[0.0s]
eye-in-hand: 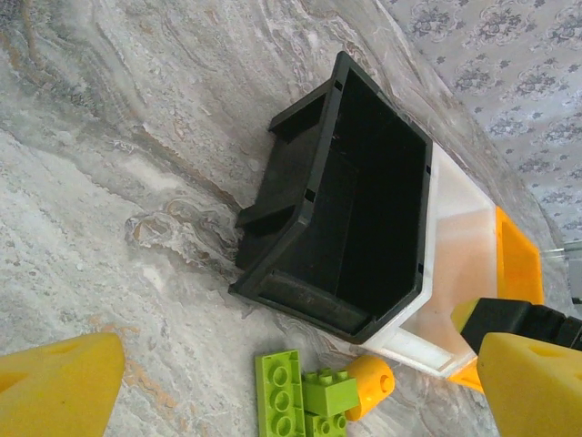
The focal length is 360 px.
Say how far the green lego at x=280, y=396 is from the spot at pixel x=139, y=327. 4.2 inches.
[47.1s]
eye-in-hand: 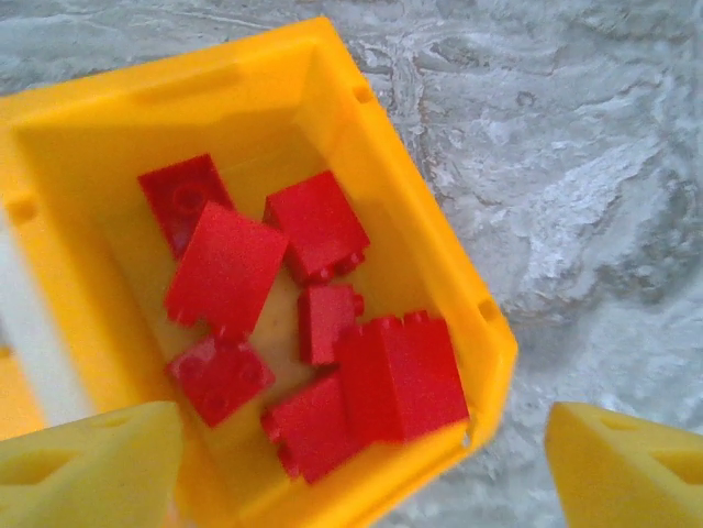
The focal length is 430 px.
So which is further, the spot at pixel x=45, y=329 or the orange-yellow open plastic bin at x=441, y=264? The orange-yellow open plastic bin at x=441, y=264.
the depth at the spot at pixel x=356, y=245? 7.4 inches.
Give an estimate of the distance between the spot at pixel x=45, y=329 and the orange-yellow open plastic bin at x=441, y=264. 4.7 inches.
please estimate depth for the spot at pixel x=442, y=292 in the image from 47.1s 6.2 inches.
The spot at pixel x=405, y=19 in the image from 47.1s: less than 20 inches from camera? Yes.
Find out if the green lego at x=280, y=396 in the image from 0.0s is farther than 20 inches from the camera No.
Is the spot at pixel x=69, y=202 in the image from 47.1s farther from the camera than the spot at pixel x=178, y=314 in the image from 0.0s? No.
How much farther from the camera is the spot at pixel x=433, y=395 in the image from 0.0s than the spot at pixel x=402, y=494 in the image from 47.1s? 7.9 inches.
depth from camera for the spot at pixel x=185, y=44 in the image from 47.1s 8.9 inches.
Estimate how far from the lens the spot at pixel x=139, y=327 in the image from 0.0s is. 8.1 inches.
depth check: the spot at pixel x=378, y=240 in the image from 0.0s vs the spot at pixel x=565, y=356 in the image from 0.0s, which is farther The spot at pixel x=378, y=240 in the image from 0.0s.
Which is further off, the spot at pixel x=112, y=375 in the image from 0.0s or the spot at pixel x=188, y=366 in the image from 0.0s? The spot at pixel x=188, y=366 in the image from 0.0s.
